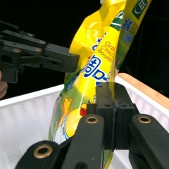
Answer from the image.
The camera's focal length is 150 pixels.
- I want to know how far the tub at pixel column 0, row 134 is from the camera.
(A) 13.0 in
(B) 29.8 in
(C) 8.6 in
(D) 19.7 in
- C
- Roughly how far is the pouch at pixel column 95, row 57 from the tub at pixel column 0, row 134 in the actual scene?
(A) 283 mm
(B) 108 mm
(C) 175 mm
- C
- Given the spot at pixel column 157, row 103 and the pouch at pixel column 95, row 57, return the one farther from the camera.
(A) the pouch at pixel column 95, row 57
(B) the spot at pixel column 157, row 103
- B
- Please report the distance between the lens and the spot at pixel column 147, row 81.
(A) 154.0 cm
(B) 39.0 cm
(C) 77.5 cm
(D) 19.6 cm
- A
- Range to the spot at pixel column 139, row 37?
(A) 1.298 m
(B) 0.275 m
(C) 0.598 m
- A
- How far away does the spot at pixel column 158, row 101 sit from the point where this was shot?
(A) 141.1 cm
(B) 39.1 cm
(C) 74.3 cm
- B
